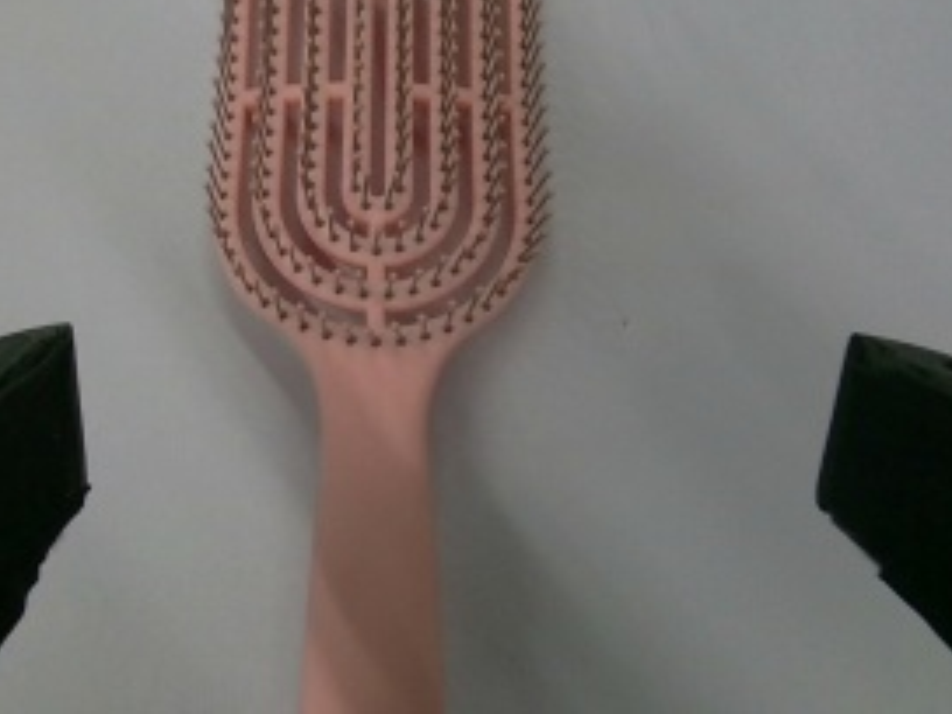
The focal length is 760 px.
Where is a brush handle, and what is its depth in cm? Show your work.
Pixel: (372, 656)
Edges: (316, 532), (435, 532)
Size in pixels = 435 - 316 = 119 px
True size ~ 2.1 cm
Distance from the camera = focal length * true size / size in pixels = 760 * 2.1 / 119 = 13.4 cm
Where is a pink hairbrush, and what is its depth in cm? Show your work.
Pixel: (376, 145)
Edges: (243, 294), (512, 294)
Size in pixels = 512 - 243 = 269 px
True size ~ 5.5 cm
Distance from the camera = focal length * true size / size in pixels = 760 * 5.5 / 269 = 15.5 cm
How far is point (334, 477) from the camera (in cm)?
13.8
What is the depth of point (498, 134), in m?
0.169
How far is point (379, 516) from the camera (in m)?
0.136
